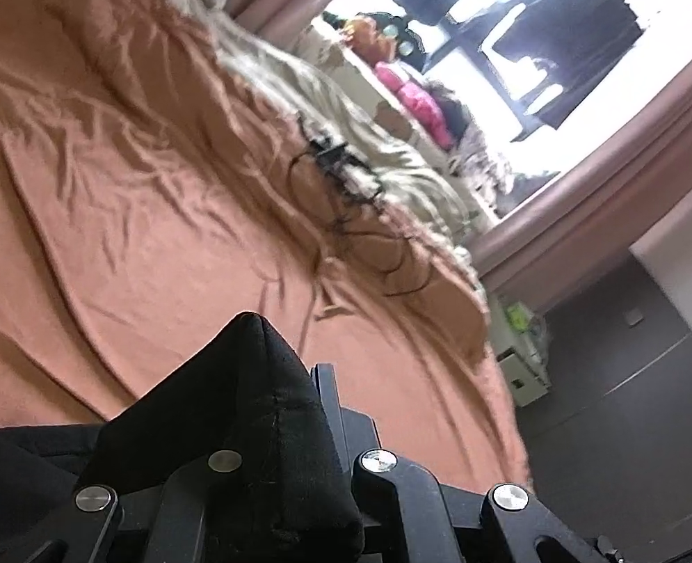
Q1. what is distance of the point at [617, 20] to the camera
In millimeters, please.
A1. I'd say 1512 millimeters.

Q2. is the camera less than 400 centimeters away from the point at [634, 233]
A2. yes

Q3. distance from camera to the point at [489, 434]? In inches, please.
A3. Approximately 34.5 inches.

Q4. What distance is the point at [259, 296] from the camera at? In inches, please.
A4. Maybe 22.3 inches.

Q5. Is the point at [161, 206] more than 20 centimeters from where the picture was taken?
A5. yes

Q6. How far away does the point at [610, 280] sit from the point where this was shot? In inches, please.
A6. Looks like 75.4 inches.

